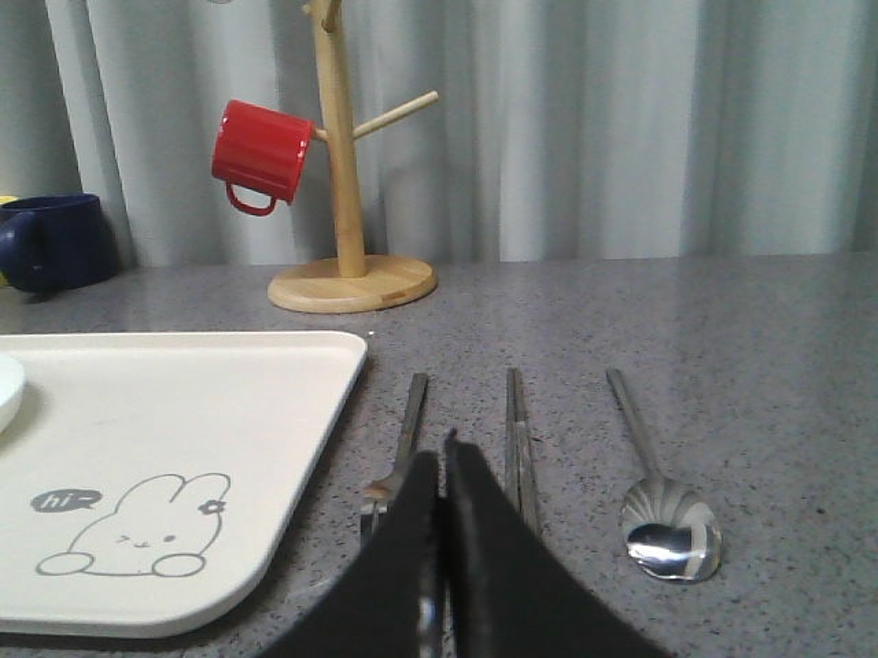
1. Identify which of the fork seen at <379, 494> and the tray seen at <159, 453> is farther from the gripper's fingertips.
The tray.
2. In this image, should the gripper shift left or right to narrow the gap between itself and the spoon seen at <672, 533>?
Right.
